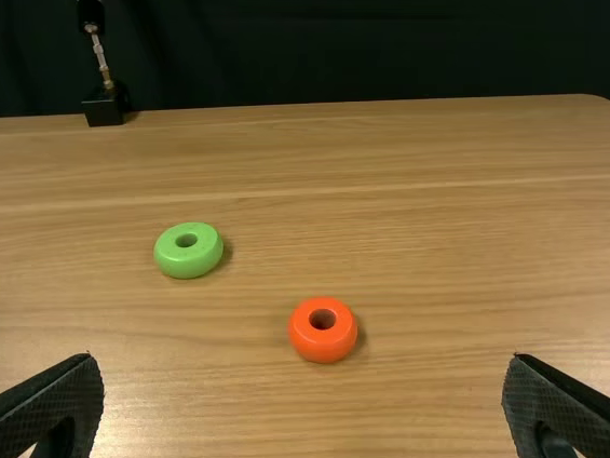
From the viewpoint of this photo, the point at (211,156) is 478 mm away.
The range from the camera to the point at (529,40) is 640 mm.
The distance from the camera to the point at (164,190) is 423 mm.
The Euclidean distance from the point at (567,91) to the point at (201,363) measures 721 mm.
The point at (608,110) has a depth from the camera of 561 mm.
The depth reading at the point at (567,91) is 684 mm.
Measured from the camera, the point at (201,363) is 263 mm away.
